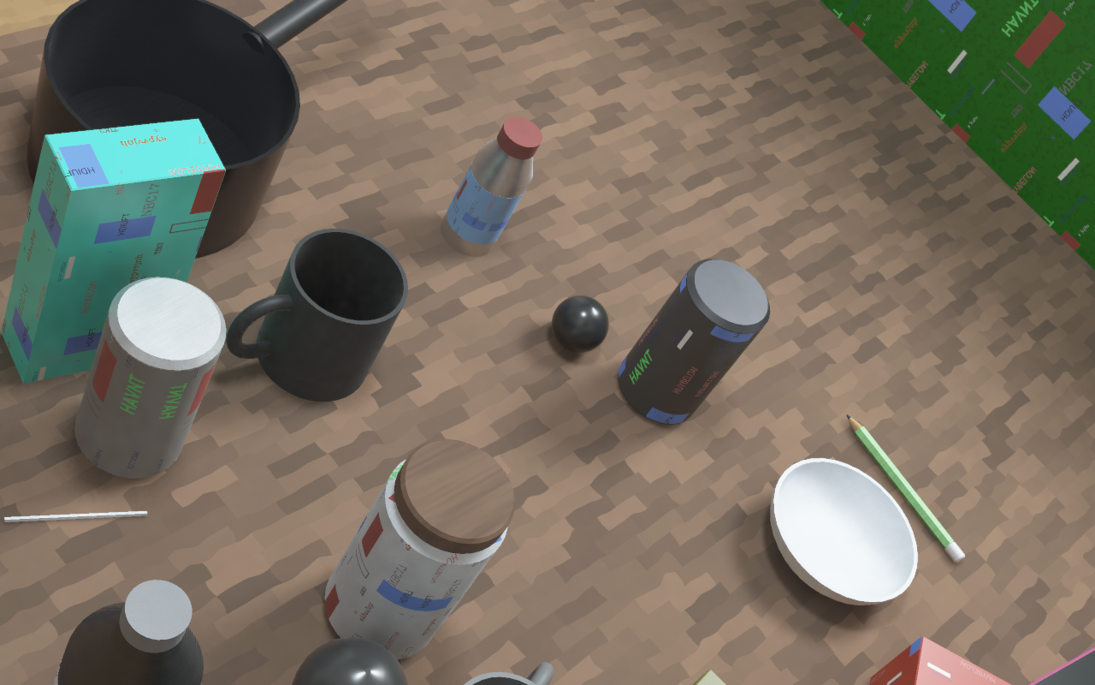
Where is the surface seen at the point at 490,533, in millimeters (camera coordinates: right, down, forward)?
(-31, 104, 826)

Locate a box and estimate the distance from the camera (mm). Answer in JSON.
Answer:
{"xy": [103, 234], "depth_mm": 852}

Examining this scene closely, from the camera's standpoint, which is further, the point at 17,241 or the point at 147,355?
the point at 17,241

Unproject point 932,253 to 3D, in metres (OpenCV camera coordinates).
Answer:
(0.355, -0.082, 1.396)

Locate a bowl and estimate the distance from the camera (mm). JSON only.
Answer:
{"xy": [843, 533], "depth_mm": 1129}

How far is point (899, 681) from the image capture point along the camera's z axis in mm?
1011

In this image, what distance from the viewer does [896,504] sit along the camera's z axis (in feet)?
3.70

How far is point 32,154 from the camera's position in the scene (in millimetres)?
1021

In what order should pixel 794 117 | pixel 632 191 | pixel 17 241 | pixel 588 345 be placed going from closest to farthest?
1. pixel 17 241
2. pixel 588 345
3. pixel 632 191
4. pixel 794 117

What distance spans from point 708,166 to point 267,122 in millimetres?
425

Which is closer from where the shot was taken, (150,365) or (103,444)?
(150,365)

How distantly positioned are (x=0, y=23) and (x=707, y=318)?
4.776 ft

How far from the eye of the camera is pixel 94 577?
87.6cm

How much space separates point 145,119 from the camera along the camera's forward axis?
110.3 centimetres

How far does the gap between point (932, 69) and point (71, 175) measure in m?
0.98

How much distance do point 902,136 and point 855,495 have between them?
49.2 cm

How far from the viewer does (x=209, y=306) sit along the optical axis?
2.858 feet

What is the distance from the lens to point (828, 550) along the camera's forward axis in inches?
43.82

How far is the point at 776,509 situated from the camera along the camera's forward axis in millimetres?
1076
